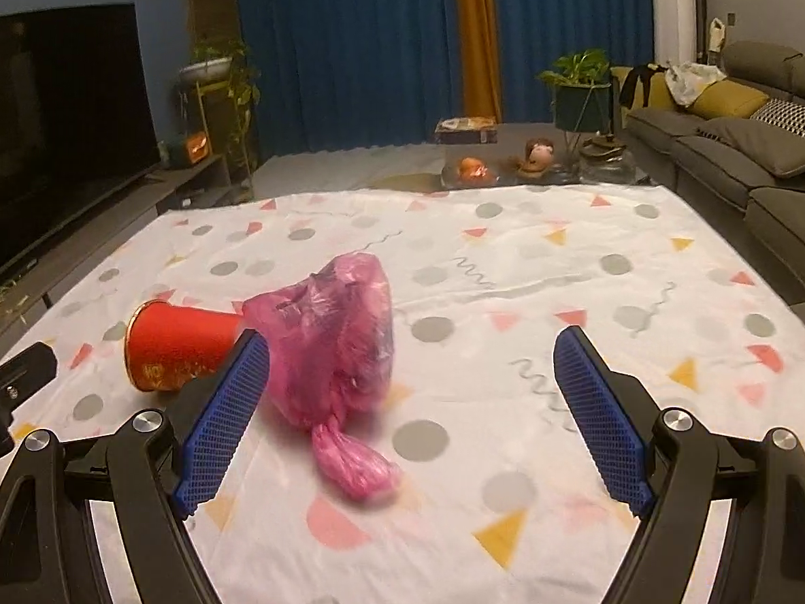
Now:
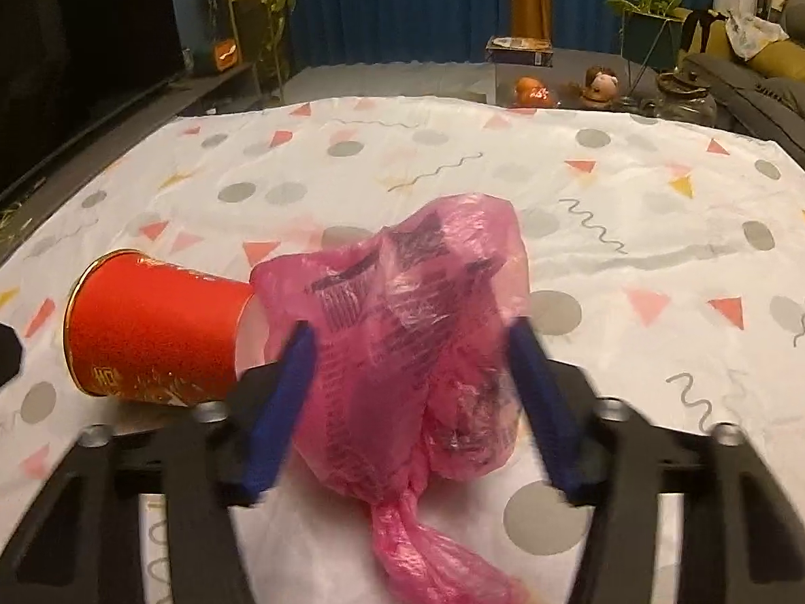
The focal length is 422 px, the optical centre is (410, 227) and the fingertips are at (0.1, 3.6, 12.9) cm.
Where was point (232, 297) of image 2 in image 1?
[231, 320]
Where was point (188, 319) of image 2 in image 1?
[206, 332]
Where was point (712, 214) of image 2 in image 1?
[577, 254]
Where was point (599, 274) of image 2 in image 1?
[471, 303]
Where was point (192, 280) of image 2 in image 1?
[206, 313]
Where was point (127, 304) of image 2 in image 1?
[166, 327]
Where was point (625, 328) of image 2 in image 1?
[484, 335]
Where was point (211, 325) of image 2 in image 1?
[220, 335]
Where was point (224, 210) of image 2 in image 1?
[216, 281]
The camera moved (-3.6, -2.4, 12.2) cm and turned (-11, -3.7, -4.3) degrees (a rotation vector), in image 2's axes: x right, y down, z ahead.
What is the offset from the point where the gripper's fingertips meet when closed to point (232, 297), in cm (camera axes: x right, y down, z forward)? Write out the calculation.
Same point in image 1: (231, 320)
Lens distortion: too large to triangulate
Depth by eye ≈ 14.6 cm
Right of the camera ≈ -6.7 cm
Down from the camera ≈ 2.6 cm
Offset = (right, down, depth) - fingertips = (-6.7, 2.6, 14.6) - (0.1, 3.6, 12.9) = (-6.8, -1.0, 1.7) cm
Between the fingers? no
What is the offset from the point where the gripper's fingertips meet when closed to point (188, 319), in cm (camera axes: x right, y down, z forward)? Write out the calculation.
Same point in image 1: (206, 332)
Lens distortion: significant, but it mostly cancels in the depth
With the camera's turn undone = (206, 332) rotated by (11, 3.7, 4.3) degrees = (239, 234)
Disparity in y = 234 - 319 = -85 px
Pixels from centre = 234 - 227 = 7 px
Depth = (focal length · move down - pixels from centre · move ahead) / disparity = (422 · (-2.4) - 7 · 12.2) / (-85) = (-1012.8 - 85.4) / (-85) = -1098.2 / (-85) = 12.9 cm
Right of the camera ≈ -7.7 cm
Down from the camera ≈ 3.2 cm
Offset = (right, down, depth) - fingertips = (-7.7, 3.2, 12.9) - (0.1, 3.6, 12.9) = (-7.8, -0.4, 0.0) cm
Between the fingers? no
